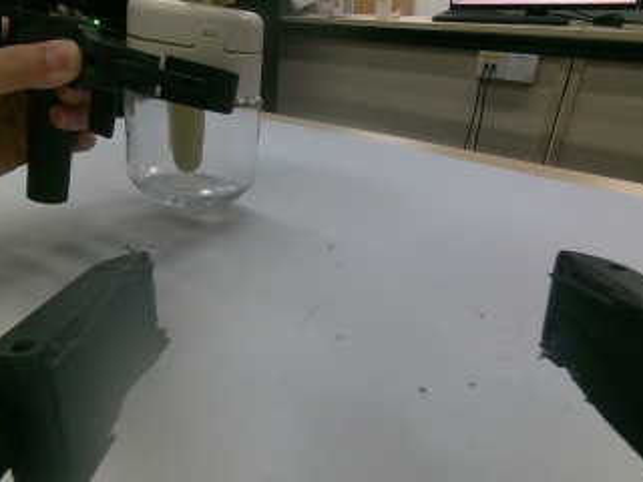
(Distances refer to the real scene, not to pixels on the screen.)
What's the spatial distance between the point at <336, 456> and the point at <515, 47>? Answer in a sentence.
The real-world distance between the point at <336, 456> and the point at <515, 47> is approximately 142.7 cm.
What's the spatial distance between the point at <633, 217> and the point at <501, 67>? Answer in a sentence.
The real-world distance between the point at <633, 217> and the point at <501, 67> is approximately 116.1 cm.
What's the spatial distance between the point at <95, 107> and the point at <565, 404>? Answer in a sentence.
The real-world distance between the point at <95, 107> and the point at <565, 404> is approximately 26.6 cm.
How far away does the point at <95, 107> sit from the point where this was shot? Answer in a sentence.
From the lens, the point at <95, 107> is about 23.0 cm away.
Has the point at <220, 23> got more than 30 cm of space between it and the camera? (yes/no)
no
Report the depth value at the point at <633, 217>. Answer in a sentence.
Relative to the camera, the point at <633, 217> sits at a depth of 33.7 cm.
